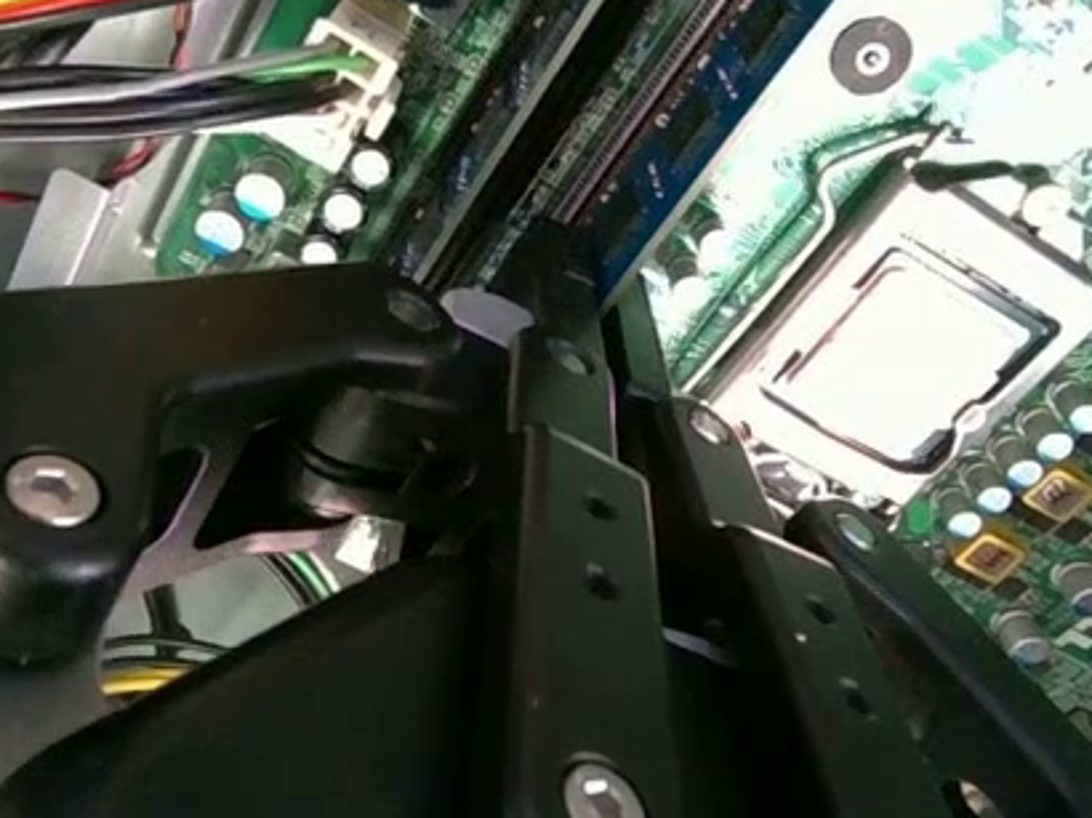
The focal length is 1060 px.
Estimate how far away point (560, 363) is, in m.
0.124
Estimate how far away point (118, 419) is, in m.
0.080
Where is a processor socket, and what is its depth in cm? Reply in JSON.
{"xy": [882, 358], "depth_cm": 18.0}
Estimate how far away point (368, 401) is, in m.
0.105
